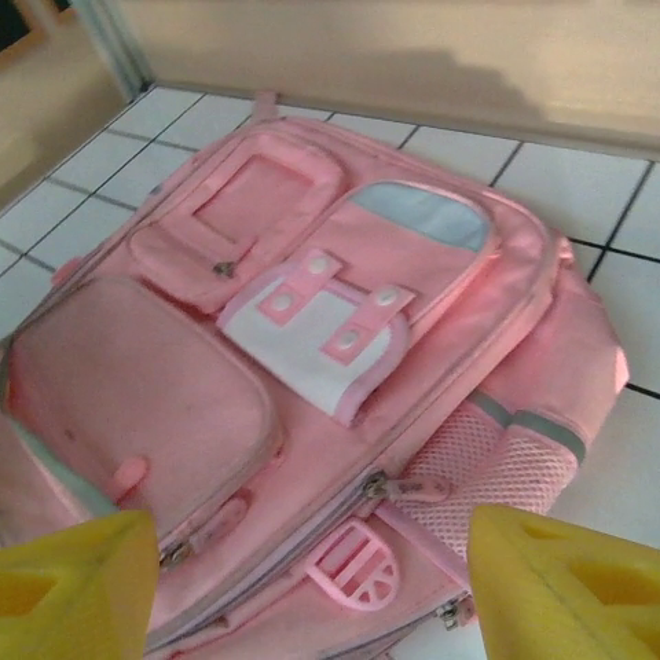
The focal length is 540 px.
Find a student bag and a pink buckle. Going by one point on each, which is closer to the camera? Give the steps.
Student bag: pixel (271, 316), depth ≈ 32.6 cm
Pink buckle: pixel (351, 567), depth ≈ 23.4 cm
Depths: 23.4 < 32.6
Answer: pink buckle
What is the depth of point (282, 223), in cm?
38.6
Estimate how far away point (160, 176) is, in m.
0.587
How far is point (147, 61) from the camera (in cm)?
75.2
